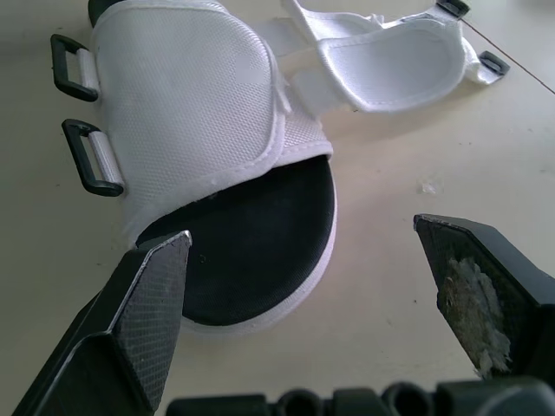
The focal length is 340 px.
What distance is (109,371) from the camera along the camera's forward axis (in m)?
0.061

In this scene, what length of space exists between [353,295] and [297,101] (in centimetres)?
8.1

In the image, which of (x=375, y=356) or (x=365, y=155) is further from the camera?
(x=365, y=155)

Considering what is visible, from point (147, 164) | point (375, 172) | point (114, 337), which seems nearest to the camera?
point (114, 337)

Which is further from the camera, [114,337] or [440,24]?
[440,24]

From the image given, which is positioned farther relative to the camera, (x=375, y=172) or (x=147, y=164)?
(x=375, y=172)

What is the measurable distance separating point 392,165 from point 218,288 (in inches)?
4.02

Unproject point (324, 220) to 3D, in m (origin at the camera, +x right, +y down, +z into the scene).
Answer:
(0.018, 0.004, 0.129)

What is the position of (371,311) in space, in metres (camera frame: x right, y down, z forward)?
(0.034, 0.038, 0.124)

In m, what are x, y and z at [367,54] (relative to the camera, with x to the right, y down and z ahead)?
(0.039, -0.068, 0.147)

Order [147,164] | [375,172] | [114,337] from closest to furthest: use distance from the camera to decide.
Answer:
1. [114,337]
2. [147,164]
3. [375,172]

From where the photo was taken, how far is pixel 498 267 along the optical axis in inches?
2.57

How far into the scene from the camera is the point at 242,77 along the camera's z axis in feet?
0.417

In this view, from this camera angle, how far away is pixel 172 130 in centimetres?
11.7

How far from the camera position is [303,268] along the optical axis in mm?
120

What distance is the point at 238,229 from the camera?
0.124m

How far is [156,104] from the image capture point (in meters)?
0.122

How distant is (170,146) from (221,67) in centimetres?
3.9

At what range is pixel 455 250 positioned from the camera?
0.259ft

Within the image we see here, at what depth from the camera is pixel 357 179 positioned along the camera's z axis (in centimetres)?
15.6

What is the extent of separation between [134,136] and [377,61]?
0.105 metres

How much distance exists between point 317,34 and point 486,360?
5.25 inches
